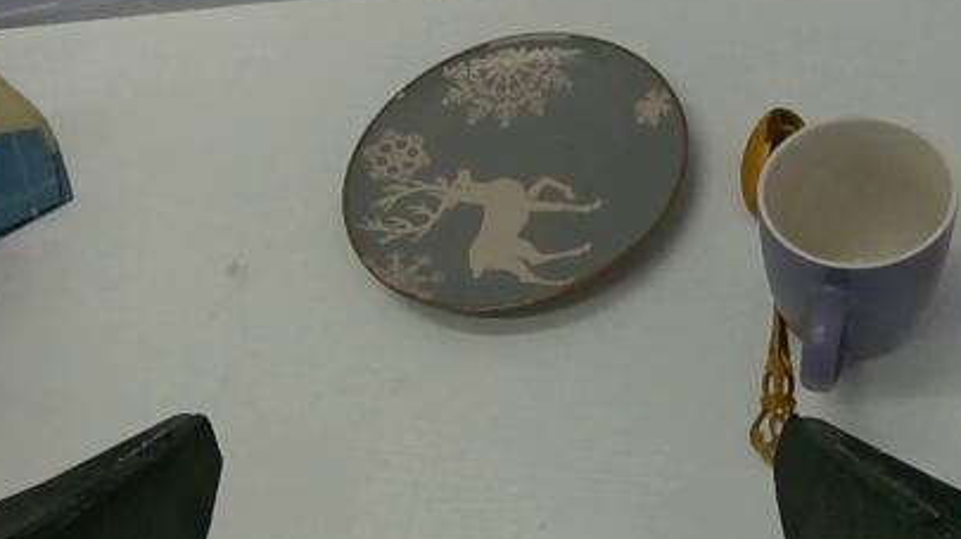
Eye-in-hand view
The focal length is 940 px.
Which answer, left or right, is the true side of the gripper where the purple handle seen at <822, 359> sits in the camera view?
right
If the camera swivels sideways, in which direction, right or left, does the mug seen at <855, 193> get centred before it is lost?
right
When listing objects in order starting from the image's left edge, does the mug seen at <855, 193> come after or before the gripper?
after
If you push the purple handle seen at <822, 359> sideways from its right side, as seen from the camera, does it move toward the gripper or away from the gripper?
toward the gripper
